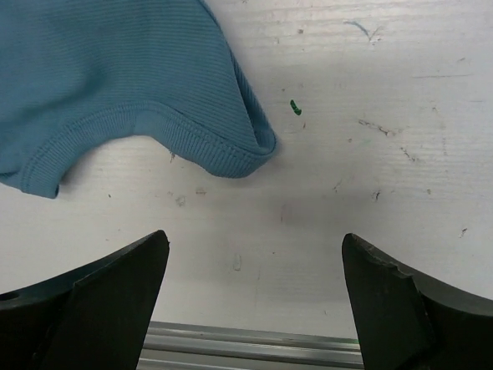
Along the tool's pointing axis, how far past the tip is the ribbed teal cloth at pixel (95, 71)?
About 8.0 cm
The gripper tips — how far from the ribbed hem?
About 8.6 cm
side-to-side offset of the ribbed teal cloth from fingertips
Left: 8.5 cm
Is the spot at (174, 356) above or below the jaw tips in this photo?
Below
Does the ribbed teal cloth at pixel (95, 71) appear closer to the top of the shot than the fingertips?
Yes
